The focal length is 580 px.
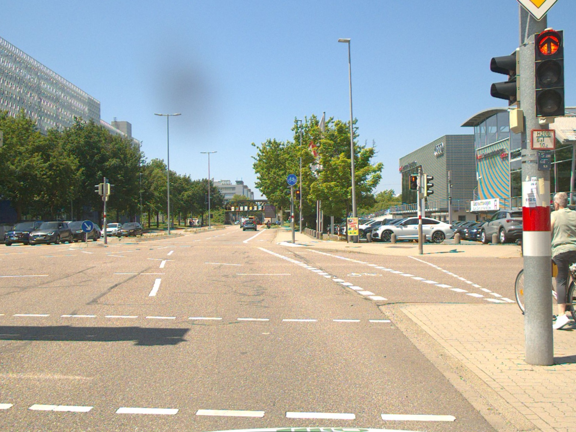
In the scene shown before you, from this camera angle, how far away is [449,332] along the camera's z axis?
24.7 ft

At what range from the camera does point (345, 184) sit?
3428cm

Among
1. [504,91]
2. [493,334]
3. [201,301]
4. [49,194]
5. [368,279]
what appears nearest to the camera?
[504,91]

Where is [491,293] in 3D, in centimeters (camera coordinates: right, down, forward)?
(391, 143, 1117)

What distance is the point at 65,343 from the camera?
674cm

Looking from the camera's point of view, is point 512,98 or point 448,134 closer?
point 512,98

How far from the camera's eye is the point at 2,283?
514 inches

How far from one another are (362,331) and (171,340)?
2.45 metres

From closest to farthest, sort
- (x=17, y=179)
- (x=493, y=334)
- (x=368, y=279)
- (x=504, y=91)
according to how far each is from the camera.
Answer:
(x=504, y=91)
(x=493, y=334)
(x=368, y=279)
(x=17, y=179)

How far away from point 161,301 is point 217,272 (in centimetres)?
516

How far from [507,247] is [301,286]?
572 inches

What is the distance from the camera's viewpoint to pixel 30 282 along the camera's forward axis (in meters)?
13.1

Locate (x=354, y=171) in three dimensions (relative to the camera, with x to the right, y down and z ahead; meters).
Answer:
(3.45, -2.18, 30.22)

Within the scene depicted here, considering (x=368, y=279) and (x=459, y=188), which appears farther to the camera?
(x=459, y=188)

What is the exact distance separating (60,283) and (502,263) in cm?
1228

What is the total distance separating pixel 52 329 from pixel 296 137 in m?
58.3

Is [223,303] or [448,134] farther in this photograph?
[448,134]

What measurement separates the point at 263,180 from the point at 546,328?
185ft

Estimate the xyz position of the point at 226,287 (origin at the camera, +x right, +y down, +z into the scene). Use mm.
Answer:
(-1278, 1426, 12175)

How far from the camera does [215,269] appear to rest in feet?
53.3

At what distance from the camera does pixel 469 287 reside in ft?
40.1

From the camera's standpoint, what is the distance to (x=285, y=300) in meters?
10.3

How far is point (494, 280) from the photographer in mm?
13304
